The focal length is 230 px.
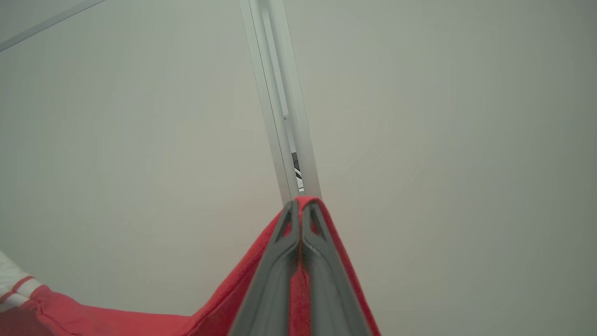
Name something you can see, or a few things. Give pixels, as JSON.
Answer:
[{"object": "garment", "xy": [224, 298]}]

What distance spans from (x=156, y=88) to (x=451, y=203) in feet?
2.005

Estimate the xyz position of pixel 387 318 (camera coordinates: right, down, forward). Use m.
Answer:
(0.170, 0.280, 0.424)

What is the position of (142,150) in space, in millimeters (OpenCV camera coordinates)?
(-329, -39, 484)

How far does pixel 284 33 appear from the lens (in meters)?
0.430

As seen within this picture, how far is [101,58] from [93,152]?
20.9cm

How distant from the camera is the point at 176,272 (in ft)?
1.581

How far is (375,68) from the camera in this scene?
412mm

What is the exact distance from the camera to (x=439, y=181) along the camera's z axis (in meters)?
0.400

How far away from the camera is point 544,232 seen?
1.211 feet

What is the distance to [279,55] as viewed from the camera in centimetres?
43.5

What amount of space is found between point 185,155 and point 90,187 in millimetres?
247

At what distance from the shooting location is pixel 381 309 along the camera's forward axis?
0.426m

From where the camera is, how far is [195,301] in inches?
18.78

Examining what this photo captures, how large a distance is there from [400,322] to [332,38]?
54.4cm

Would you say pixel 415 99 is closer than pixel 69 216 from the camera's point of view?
Yes

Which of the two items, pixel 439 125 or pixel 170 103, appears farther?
pixel 170 103
